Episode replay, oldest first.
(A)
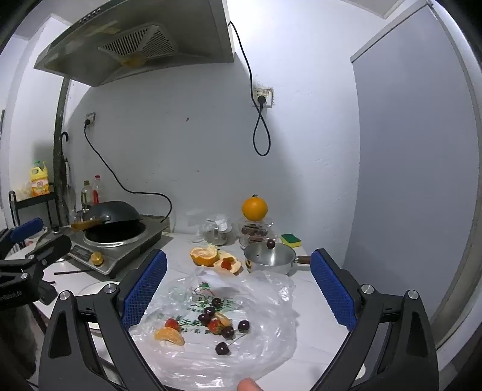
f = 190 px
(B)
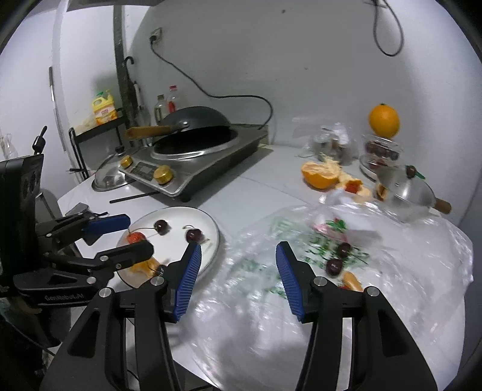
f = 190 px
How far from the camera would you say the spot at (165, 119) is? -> Roughly 0.554 m.
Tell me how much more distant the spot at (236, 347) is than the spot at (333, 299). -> Roughly 0.099 m.
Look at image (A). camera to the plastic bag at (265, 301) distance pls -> Roughly 0.342 m.
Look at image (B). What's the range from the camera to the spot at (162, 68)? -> Roughly 0.735 m.
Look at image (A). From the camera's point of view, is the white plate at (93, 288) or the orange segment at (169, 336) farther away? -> The white plate.
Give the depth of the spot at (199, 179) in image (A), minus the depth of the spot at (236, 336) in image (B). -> 0.636 m.
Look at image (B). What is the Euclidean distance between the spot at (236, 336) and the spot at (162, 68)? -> Roughly 1.079 m.
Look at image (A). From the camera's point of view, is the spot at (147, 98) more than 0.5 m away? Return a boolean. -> True
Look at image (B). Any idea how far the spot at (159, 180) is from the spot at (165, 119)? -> Roughly 0.318 m.
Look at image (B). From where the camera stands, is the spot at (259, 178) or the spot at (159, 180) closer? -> The spot at (159, 180).
